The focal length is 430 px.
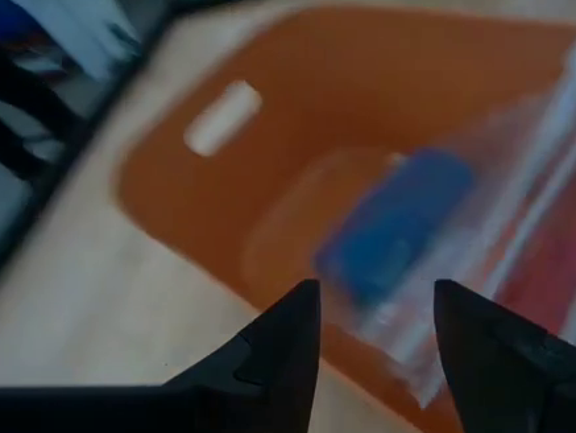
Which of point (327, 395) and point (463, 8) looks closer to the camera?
point (327, 395)

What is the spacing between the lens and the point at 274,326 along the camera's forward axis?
0.077 metres

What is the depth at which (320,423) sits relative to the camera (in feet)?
0.786

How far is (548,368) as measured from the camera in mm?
57

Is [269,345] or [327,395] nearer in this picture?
[269,345]

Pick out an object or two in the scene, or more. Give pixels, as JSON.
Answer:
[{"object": "short roll", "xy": [396, 223]}, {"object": "clear plastic bag", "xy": [574, 159]}]

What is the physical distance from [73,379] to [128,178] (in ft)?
0.577

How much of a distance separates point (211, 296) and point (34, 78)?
1758mm

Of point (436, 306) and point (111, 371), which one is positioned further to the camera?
point (111, 371)

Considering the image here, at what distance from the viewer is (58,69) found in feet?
9.066

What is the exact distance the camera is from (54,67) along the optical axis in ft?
9.038

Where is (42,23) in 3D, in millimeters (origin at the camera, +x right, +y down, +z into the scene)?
(-1250, -992, 2366)

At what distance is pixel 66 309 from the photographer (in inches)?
15.07

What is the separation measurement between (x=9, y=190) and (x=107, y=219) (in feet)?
6.968

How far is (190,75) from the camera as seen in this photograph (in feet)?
1.829

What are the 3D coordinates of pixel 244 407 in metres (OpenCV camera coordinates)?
(-0.005, 0.022, 0.049)

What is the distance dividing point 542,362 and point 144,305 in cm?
33.1

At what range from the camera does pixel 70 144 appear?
1.760ft
